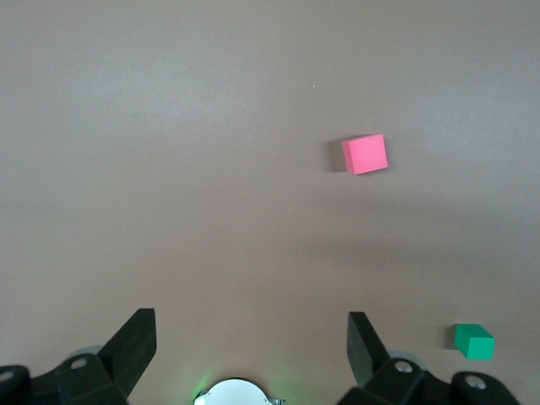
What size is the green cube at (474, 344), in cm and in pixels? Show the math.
True size ~ 6.9 cm
Endpoints: (474, 324), (474, 359)
Size in the image = 359 - 324 = 35 px
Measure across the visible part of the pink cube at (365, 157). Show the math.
True size ~ 6.3 cm
Endpoints: (361, 136), (369, 171)
Size in the image = sqrt((369 - 361)**2 + (171 - 136)**2) = 36 px
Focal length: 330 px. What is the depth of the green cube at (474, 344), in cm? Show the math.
Depth = focal length * true size / size in the image = 330 * 6.9 / 35 = 65.1 cm
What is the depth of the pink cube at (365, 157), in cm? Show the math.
Depth = focal length * true size / size in the image = 330 * 6.3 / 36 = 57.8 cm
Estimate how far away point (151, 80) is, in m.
0.603
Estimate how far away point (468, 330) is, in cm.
67.2
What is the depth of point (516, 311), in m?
0.683
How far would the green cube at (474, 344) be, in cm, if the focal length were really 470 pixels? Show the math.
Depth = focal length * true size / size in the image = 470 * 6.9 / 35 = 92.7 cm
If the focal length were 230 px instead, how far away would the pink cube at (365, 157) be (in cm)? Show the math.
Depth = focal length * true size / size in the image = 230 * 6.3 / 36 = 40.2 cm
